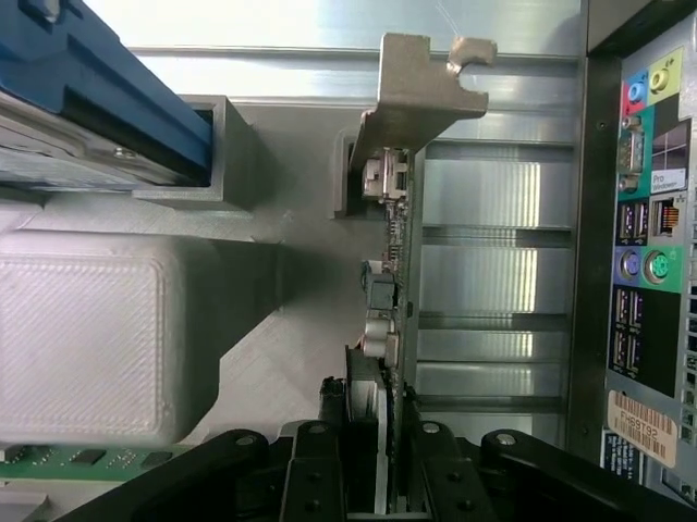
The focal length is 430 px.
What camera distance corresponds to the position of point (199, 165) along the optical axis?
148 mm

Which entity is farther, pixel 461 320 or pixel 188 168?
pixel 461 320

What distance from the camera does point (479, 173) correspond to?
7.83 inches

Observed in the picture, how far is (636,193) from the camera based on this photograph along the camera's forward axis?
168 mm

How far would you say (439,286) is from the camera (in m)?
0.201

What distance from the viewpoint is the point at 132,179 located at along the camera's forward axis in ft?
0.480

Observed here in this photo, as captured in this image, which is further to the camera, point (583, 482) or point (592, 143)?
point (592, 143)

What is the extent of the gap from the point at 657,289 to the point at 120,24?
254mm

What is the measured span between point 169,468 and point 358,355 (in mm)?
72

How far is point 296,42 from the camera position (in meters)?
0.196

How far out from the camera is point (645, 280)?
16.3 centimetres

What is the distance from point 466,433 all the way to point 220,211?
0.155m

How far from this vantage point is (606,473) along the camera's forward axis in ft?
0.287

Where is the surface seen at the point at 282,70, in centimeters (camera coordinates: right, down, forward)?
(-3.0, -9.1, 19.8)

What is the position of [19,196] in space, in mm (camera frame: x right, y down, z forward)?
(-141, -30, 182)

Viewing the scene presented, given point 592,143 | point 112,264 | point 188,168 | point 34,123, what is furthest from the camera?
point 592,143

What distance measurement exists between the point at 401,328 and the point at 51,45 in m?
0.100

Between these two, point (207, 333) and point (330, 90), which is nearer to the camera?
point (207, 333)

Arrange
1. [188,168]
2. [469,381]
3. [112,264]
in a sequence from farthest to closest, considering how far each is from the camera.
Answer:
[469,381] > [188,168] > [112,264]

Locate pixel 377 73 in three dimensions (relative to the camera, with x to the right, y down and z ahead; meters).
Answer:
(0.014, -0.089, 0.198)

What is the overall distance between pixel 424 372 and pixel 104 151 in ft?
0.520

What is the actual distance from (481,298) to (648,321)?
0.215ft

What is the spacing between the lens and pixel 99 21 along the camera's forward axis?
8.6cm
